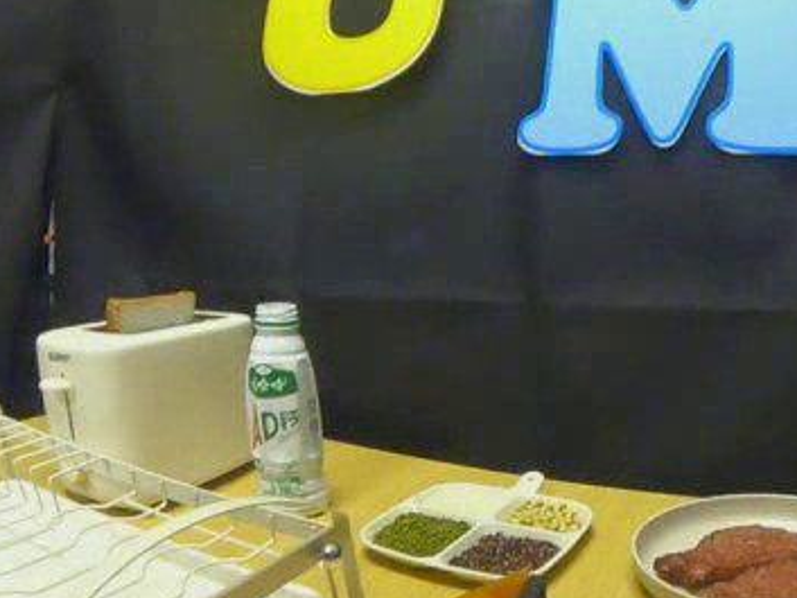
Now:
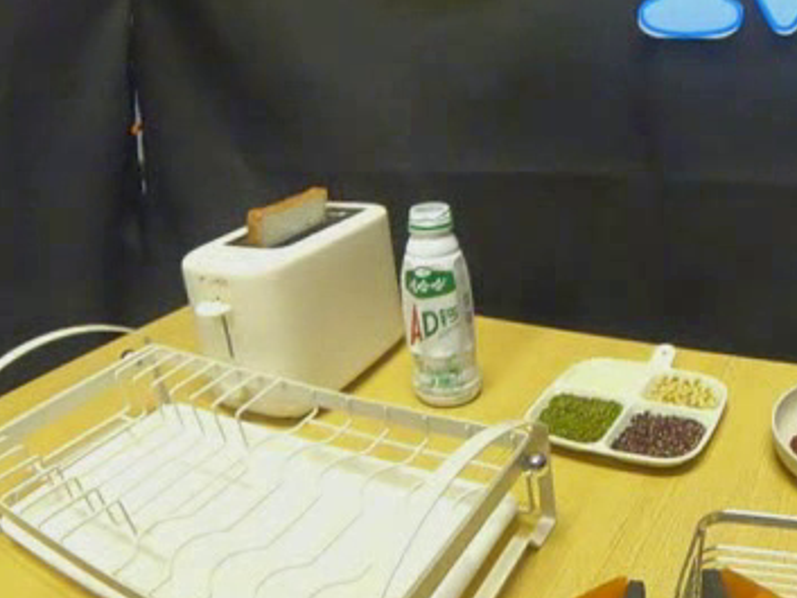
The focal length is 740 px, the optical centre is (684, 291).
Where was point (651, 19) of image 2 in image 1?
[531, 136]
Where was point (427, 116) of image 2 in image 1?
[314, 237]
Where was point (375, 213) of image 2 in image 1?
[238, 320]
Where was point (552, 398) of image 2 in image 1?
[397, 515]
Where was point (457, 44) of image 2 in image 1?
[346, 164]
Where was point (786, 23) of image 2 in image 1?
[666, 134]
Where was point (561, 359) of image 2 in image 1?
[421, 484]
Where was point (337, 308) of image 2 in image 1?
[183, 402]
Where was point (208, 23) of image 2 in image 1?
[125, 132]
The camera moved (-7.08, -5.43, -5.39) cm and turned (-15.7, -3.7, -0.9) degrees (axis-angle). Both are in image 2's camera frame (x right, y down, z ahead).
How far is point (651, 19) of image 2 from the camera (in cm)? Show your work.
Same point in image 1: (531, 136)
Lens distortion: too large to triangulate
Estimated depth ≈ 67.8 cm
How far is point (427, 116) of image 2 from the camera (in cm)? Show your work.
Same point in image 1: (314, 237)
Lens distortion: too large to triangulate
Estimated depth ≈ 75.6 cm
